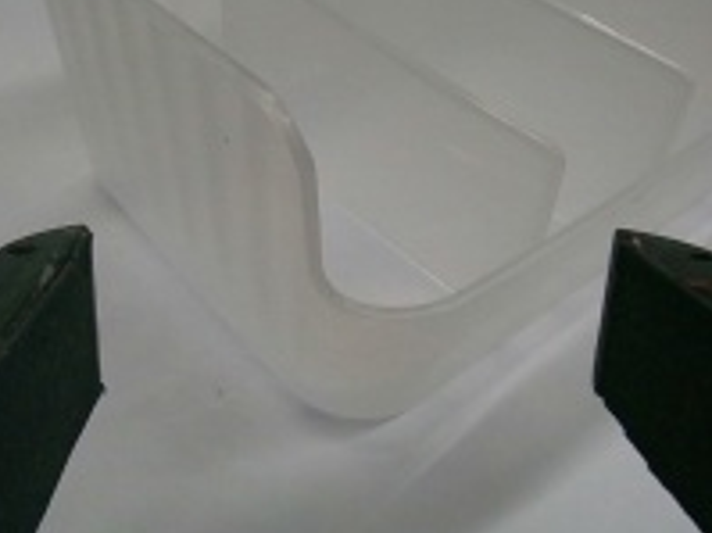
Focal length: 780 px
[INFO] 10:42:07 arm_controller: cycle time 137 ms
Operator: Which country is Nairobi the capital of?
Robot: Kenya
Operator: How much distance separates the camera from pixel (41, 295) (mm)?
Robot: 79 mm
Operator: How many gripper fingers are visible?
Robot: Two
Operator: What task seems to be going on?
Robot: The gripper seems to be approaching the clear plastic holder, perhaps to grasp it, though the photo alone doesn't confirm this.
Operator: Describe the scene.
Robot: A translucent, whitish plastic holder with upright panels and a curved, cut-down front edge sits on a pale surface. Dark gripper fingers come in from the left and right edges of the view.
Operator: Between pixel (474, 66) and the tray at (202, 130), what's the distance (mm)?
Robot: 116 mm
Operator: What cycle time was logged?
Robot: The logged cycle time was 137 ms.
